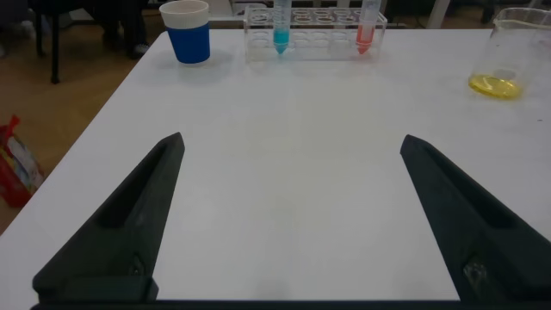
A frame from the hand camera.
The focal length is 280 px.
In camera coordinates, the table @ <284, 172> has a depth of 30.5 cm.
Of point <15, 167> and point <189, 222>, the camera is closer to point <189, 222>.
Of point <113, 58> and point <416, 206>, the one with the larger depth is point <113, 58>.
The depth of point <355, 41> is 52.9 cm.
